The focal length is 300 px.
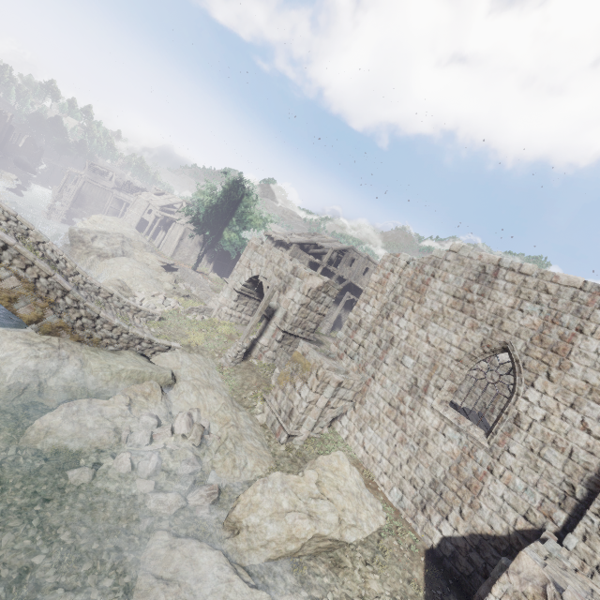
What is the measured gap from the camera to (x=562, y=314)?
932 centimetres

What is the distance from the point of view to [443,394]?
36.0ft

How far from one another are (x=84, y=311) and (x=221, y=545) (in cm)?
981

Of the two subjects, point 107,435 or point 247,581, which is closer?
point 247,581

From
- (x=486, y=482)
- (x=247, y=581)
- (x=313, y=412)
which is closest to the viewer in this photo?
(x=247, y=581)

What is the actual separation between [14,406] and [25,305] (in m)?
3.59

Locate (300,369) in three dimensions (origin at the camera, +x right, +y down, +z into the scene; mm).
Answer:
(20, 2908, 12492)

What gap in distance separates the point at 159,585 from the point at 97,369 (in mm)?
7449

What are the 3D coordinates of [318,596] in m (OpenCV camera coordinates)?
(0.45, 7.30, 7.38)

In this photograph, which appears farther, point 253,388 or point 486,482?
point 253,388

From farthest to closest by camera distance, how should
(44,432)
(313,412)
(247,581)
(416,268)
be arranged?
(416,268)
(313,412)
(44,432)
(247,581)

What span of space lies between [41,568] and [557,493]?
12.4m

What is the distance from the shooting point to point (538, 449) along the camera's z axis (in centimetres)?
869

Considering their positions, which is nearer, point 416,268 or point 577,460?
point 577,460

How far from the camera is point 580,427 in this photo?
27.1 feet

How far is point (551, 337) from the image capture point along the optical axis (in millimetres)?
9297

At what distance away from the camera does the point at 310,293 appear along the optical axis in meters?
17.1

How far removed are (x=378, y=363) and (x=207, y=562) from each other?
8.92m

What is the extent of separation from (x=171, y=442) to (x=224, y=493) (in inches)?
93.3

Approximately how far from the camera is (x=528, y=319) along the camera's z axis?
9891 millimetres

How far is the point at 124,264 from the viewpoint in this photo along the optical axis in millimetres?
24812

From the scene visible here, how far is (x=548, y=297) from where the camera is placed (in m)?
9.70

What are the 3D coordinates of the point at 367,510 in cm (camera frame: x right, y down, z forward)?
(192, 594, 846)
